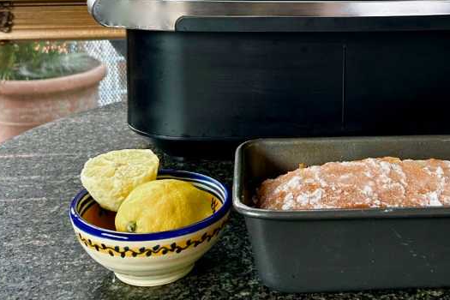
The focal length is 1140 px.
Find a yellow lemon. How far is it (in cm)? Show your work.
Location: (163, 207)
Edge pixels: (116, 216), (211, 198)
Size in pixels = sqrt((211 - 116)^2 + (216 - 198)^2) = 97 px
Actual size ≈ 7.3 cm
Depth = focal length * actual size / size in pixels = 1140 * 7.3 / 97 = 85.8 cm
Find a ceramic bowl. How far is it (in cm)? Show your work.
Location: (149, 245)
Edge pixels: (83, 248), (225, 223)
Size in pixels = sqrt((225 - 83)^2 + (248 - 223)^2) = 144 px
Actual size ≈ 10.7 cm
Depth = focal length * actual size / size in pixels = 1140 * 10.7 / 144 = 84.7 cm
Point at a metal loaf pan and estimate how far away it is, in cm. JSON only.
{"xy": [407, 229], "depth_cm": 82.4}
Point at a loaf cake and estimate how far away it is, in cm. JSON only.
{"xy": [390, 187], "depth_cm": 88.8}
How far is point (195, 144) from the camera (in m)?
1.07
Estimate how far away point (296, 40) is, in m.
1.06
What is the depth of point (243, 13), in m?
1.03
